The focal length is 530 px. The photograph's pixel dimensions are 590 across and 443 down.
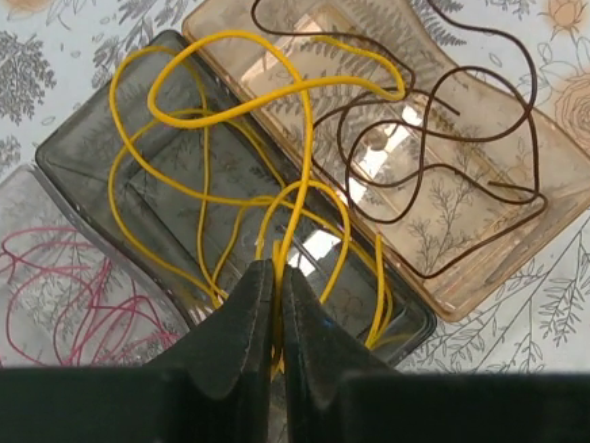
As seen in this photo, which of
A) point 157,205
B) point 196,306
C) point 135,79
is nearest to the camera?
point 135,79

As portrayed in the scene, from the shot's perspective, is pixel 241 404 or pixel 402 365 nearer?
pixel 241 404

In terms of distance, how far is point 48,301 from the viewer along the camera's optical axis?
278 millimetres

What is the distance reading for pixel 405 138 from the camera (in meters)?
0.266

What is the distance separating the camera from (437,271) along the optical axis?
0.259 metres

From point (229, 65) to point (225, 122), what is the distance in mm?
31

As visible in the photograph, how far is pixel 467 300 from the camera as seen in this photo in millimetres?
194

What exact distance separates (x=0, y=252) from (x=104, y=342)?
0.254ft

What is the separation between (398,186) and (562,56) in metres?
0.104

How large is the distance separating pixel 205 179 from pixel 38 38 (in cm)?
13.0

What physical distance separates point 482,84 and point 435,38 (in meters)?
0.034

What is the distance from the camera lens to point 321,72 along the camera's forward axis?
27.3 centimetres

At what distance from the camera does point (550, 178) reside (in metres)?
0.257

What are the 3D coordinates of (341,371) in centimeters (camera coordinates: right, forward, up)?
(0.7, 7.7, -2.2)

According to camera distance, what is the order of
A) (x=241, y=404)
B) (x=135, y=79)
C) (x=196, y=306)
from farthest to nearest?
(x=196, y=306) > (x=135, y=79) > (x=241, y=404)

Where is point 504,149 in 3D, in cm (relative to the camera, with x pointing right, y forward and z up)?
(10.2, 26.1, 3.5)

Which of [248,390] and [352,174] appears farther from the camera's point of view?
[352,174]

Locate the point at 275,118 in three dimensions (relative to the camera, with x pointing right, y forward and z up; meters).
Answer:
(-0.010, 0.273, 0.053)

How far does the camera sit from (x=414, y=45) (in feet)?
0.888

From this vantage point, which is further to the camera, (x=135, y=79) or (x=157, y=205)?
(x=157, y=205)

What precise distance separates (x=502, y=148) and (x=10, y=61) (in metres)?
0.271

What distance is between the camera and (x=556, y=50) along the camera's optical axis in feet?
0.863

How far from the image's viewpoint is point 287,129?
0.272 metres
